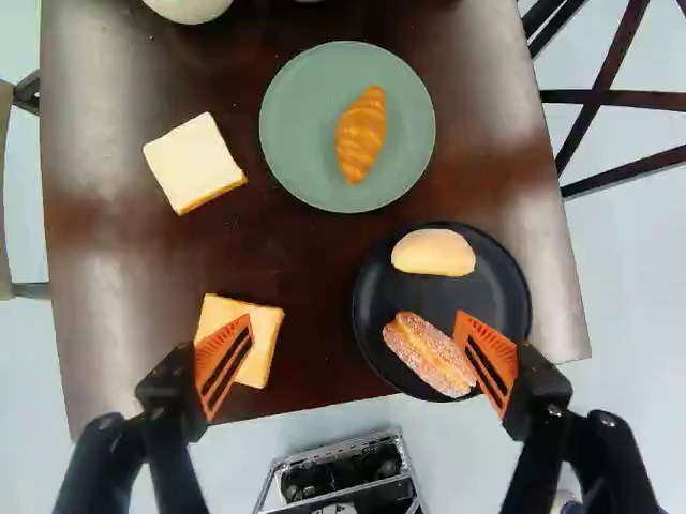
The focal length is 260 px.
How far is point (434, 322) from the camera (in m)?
0.378
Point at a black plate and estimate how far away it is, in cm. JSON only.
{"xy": [491, 293], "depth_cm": 38.2}
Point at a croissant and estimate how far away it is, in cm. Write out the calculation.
Location: (360, 131)
Endpoints: (360, 95), (360, 181)
Size in pixels = 181 - 95 = 86 px
Real size: about 11.7 cm
Depth = focal length * real size / size in pixels = 260 * 11.7 / 86 = 35.4 cm
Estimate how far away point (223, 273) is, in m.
0.378
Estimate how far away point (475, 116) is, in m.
0.394
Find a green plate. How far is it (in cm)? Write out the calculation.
Location: (323, 80)
Endpoints: (259, 127), (434, 127)
Size in pixels = 434 - 259 = 175 px
Real size: about 25.7 cm
Depth = focal length * real size / size in pixels = 260 * 25.7 / 175 = 38.2 cm
